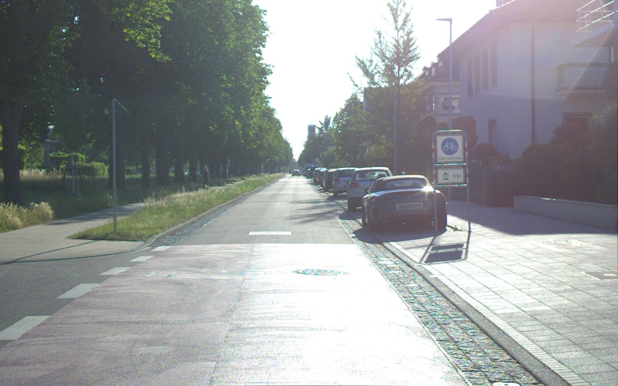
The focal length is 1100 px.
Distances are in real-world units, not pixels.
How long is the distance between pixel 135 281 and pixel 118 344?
5.15m

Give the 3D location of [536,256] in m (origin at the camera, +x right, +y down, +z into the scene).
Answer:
(3.63, 1.06, 17.47)

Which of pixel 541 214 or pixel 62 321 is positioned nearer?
pixel 62 321

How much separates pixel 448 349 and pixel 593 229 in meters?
14.3

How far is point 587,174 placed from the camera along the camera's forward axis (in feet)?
94.3

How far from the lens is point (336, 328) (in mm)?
10574

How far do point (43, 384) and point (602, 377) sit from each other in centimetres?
407

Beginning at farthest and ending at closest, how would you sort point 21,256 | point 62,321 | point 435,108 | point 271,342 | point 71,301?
point 435,108 → point 21,256 → point 71,301 → point 62,321 → point 271,342

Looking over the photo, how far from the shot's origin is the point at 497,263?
55.2 feet

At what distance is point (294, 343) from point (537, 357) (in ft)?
6.93

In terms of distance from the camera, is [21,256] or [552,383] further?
[21,256]

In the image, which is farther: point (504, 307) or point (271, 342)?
point (504, 307)

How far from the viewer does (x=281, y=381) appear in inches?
314

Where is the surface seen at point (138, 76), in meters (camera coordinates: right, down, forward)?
(-7.60, -5.08, 49.79)

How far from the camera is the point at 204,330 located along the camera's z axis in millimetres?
10403

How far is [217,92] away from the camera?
53940 mm

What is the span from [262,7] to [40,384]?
69.6 meters

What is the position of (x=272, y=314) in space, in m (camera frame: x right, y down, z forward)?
(-0.36, 1.29, 11.50)

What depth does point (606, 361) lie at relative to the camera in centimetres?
859

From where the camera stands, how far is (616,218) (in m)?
22.3

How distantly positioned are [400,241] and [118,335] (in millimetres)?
13477

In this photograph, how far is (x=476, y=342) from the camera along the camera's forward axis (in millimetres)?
9963

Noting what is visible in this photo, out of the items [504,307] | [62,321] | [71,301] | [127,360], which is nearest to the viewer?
[127,360]
